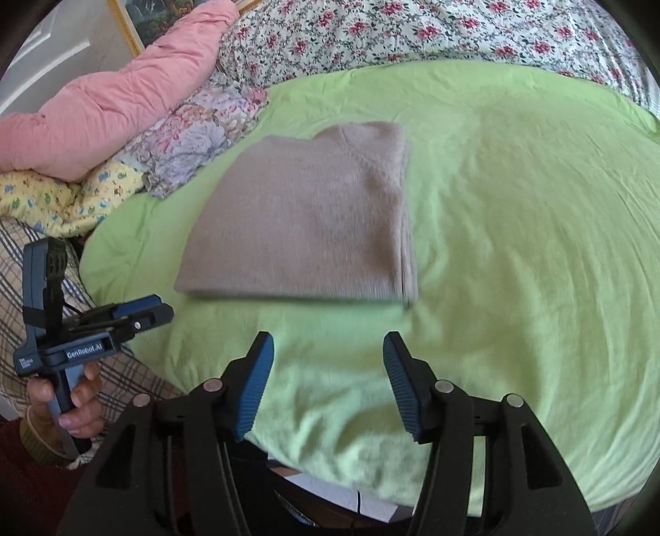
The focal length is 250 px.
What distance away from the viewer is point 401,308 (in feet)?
0.549

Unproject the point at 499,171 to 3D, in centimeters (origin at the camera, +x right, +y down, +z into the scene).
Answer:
(19.1, -10.8, 21.5)

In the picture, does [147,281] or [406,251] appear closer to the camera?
[406,251]

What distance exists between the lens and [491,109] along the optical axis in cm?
31.8

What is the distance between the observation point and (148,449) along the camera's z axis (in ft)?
0.139

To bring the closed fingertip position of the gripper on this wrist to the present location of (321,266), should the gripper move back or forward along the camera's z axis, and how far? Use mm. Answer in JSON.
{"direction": "forward", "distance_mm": 46}

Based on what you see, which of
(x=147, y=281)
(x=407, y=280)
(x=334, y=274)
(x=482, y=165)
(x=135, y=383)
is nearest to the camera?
(x=407, y=280)

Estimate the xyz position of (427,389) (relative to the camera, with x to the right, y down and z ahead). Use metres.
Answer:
(0.035, 0.042, 0.076)

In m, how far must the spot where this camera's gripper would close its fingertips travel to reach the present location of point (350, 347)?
0.038

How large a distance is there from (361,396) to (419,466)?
60 millimetres

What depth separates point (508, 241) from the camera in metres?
0.157

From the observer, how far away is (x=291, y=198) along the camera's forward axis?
21.3 centimetres

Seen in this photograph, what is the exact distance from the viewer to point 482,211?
0.635ft

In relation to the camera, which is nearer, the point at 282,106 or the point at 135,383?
the point at 135,383

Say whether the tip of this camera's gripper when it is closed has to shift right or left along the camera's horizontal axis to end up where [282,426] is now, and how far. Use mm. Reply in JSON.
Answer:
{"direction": "left", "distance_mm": 33}

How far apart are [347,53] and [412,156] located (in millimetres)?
445

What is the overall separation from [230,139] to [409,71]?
1.699ft

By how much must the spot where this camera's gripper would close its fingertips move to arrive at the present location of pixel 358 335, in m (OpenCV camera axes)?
(0.020, 0.007, 0.036)

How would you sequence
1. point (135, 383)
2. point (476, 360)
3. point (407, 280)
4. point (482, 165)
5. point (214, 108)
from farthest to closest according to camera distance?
point (214, 108) → point (135, 383) → point (482, 165) → point (407, 280) → point (476, 360)

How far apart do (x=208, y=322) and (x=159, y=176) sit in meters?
0.556

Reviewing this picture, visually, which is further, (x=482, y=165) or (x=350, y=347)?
(x=482, y=165)

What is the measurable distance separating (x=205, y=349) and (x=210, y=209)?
0.471 feet

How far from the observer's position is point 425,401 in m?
0.071

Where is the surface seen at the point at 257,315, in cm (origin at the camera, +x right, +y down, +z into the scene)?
(-5.5, 3.7, 19.7)

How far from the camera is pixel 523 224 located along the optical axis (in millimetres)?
157

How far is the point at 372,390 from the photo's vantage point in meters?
0.139
